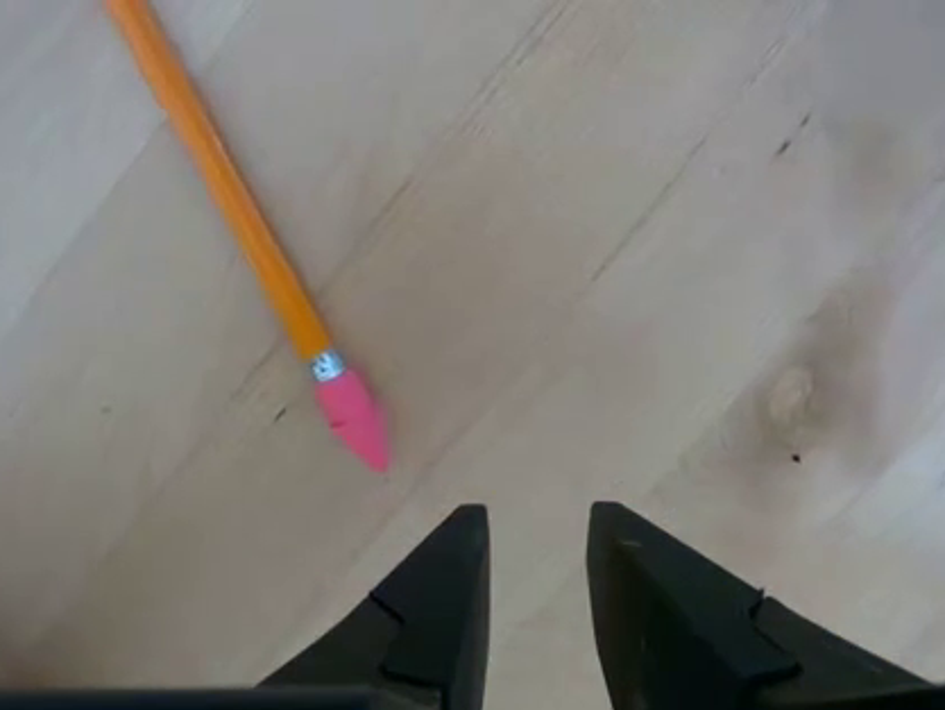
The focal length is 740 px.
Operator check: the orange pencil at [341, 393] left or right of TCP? left
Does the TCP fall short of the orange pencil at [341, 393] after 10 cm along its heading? no
